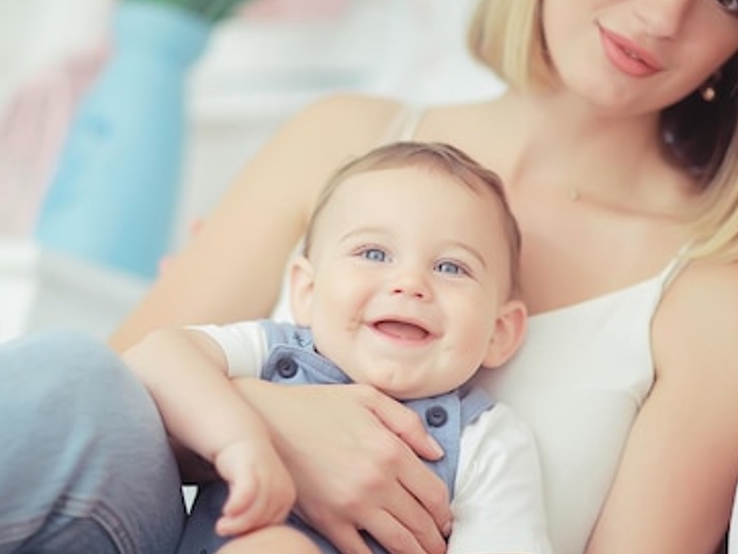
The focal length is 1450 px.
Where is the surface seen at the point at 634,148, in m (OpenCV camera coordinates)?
(0.26, -0.13, 1.42)

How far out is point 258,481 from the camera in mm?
1002

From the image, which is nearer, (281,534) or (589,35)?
(281,534)

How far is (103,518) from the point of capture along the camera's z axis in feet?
3.20

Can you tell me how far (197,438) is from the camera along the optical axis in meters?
1.04

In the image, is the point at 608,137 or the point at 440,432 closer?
the point at 440,432

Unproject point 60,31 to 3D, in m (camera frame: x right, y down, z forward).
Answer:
(-0.54, -0.43, 2.54)

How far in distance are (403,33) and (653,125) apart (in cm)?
84

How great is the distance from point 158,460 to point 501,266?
337 millimetres

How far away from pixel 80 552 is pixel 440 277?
1.15 feet

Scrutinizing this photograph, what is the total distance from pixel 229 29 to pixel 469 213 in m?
1.34

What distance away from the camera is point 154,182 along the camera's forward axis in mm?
2113

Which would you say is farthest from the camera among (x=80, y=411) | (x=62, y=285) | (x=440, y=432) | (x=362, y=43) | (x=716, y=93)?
(x=362, y=43)

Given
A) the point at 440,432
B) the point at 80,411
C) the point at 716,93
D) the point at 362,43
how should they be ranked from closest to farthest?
the point at 80,411
the point at 440,432
the point at 716,93
the point at 362,43

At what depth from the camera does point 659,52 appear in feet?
4.22

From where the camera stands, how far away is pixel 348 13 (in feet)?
7.50

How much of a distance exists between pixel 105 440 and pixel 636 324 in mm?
520

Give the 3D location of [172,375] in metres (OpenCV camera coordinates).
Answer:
(-0.15, 0.07, 1.08)

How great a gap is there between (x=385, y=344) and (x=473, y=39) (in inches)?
19.9

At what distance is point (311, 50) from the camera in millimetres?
2319

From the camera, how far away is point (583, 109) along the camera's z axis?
4.65 ft

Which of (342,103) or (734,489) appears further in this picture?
(342,103)

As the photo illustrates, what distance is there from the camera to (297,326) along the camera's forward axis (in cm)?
122
